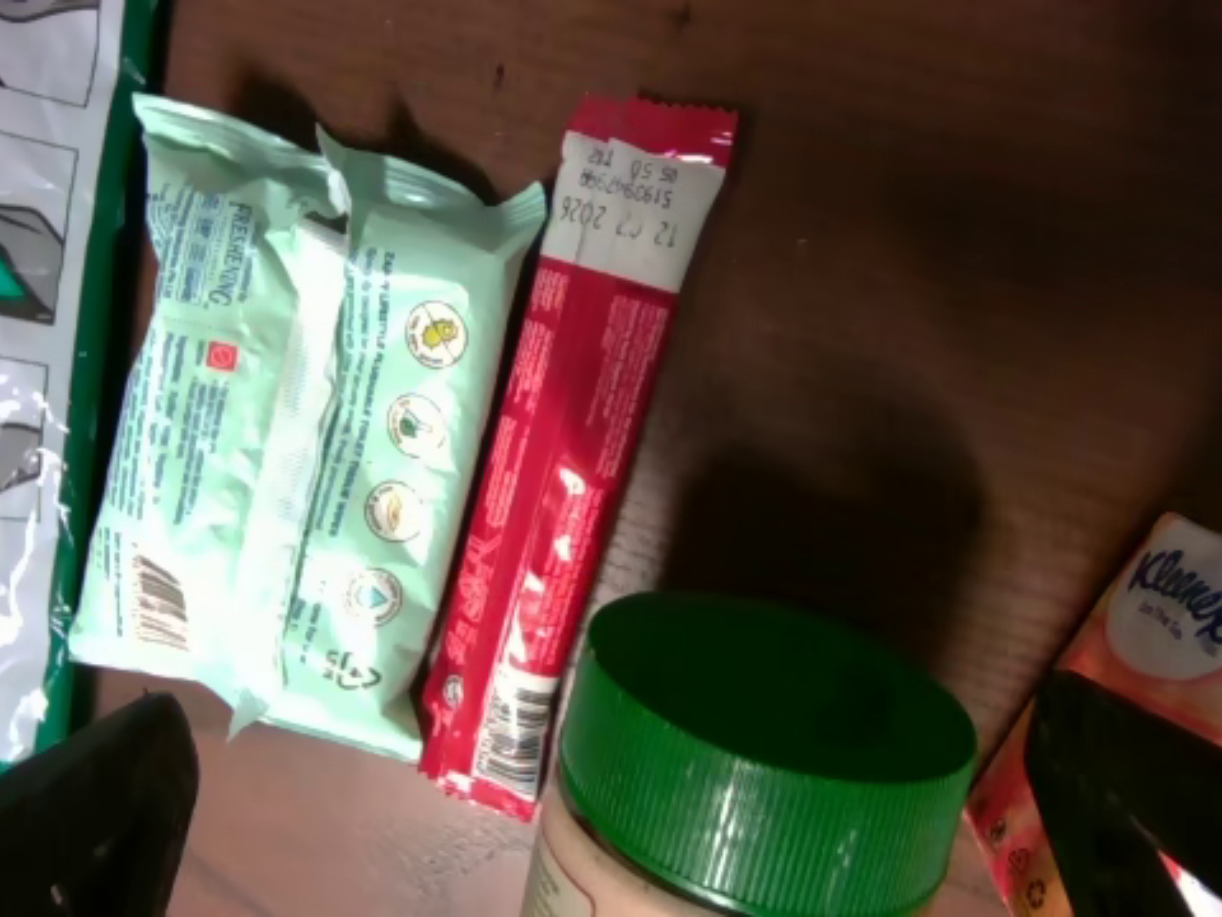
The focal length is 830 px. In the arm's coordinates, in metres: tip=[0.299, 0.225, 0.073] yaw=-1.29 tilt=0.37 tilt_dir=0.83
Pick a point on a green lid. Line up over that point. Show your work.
Green lid: pixel (767, 750)
Spot straight below the gripper: (637, 656)
Offset right in the picture ≈ 0.021 m
Offset up in the picture ≈ -0.007 m
Picture right, in the arm's axes = (cos(yaw), sin(yaw)) = (cos(-1.29), sin(-1.29)) = (0.277, -0.961)
Picture up, in the arm's axes = (-sin(yaw), cos(yaw)) = (0.961, 0.277)
Move = offset right · picture right + offset up · picture up = 0.021 · (0.277, -0.961) + (-0.007) · (0.961, 0.277) = (-0.001, -0.022) m
Target = tip + move = (0.299, 0.225) + (-0.001, -0.022) = (0.298, 0.203) m
Length of the move = √((-0.001)² + (-0.022)²) = 0.022 m
Lined up to begin with (within 0.02 m)? 0.022 ≥ 0.02, so no
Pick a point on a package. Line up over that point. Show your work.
Package: pixel (642, 149)
Spot straight below the gripper: (637, 656)
Offset right in the picture ≈ -0.005 m
Offset up in the picture ≈ 0.086 m
Picture right, in the arm's axes = (cos(yaw), sin(yaw)) = (cos(-1.29), sin(-1.29)) = (0.277, -0.961)
Picture up, in the arm's axes = (-sin(yaw), cos(yaw)) = (0.961, 0.277)
Move = offset right · picture right + offset up · picture up = -0.005 · (0.277, -0.961) + 0.086 · (0.961, 0.277) = (0.081, 0.029) m
Target = tip + move = (0.299, 0.225) + (0.081, 0.029) = (0.380, 0.254) m
Length of the move = √(0.081² + 0.029²) = 0.086 m
Lined up to begin with (within 0.02 m)? 0.086 ≥ 0.02, so no
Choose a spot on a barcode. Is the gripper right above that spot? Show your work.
Barcode: pixel (161, 607)
Spot straight below the gripper: (637, 656)
Offset right in the picture ≈ -0.106 m
Offset up in the picture ≈ -0.007 m (measured in the arm's xy plane; from this camera angle, the point appears above the landing spot)
Picture right, in the arm's axes = (cos(yaw), sin(yaw)) = (cos(-1.29), sin(-1.29)) = (0.277, -0.961)
Picture up, in the arm's axes = (-sin(yaw), cos(yaw)) = (0.961, 0.277)
Move = offset right · picture right + offset up · picture up = -0.106 · (0.277, -0.961) + (-0.007) · (0.961, 0.277) = (-0.036, 0.100) m
Target = tip + move = (0.299, 0.225) + (-0.036, 0.100) = (0.263, 0.325) m
Length of the move = √((-0.036)² + 0.100²) = 0.106 m
Lined up (within 0.02 m)? 0.106 ≥ 0.02, so no
